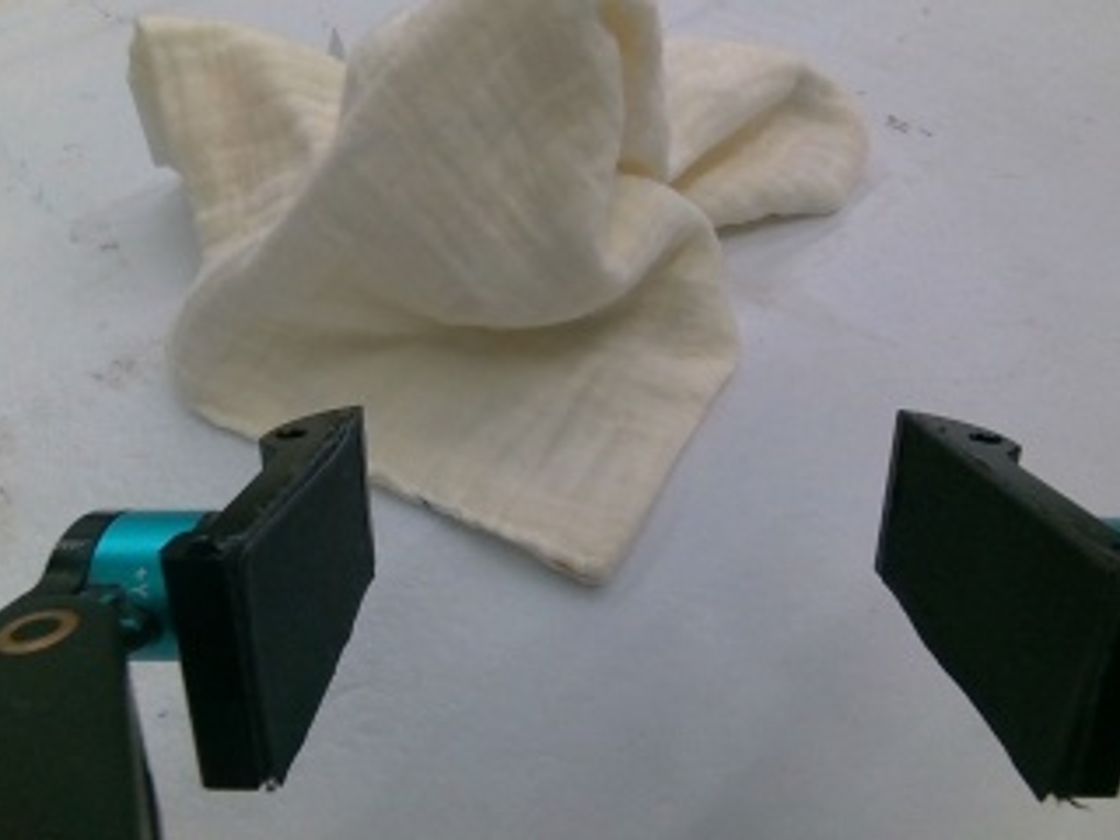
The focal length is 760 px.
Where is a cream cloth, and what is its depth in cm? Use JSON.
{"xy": [463, 194], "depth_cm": 15.0}
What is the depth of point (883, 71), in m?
0.279
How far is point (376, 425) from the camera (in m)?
0.180
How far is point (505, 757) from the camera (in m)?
0.131
